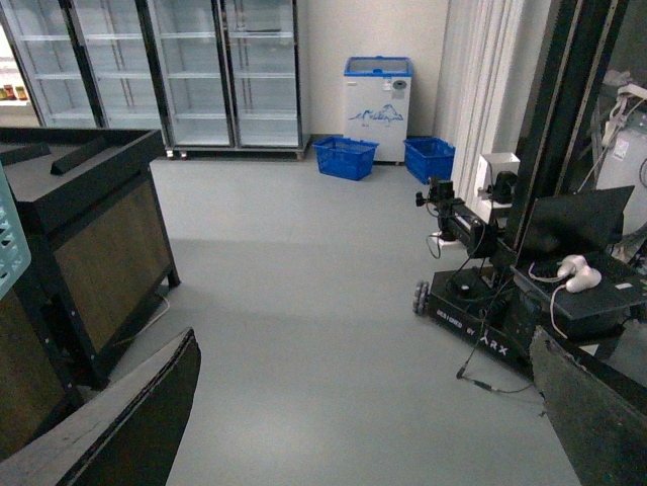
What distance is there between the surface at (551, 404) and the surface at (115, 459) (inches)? 3.6 in
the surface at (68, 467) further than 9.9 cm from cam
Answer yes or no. no
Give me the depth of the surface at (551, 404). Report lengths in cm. 9.1 cm
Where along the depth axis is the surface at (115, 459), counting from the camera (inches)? 2.8 in
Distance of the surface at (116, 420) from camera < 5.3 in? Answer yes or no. yes
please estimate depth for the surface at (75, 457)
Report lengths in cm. 6.2 cm
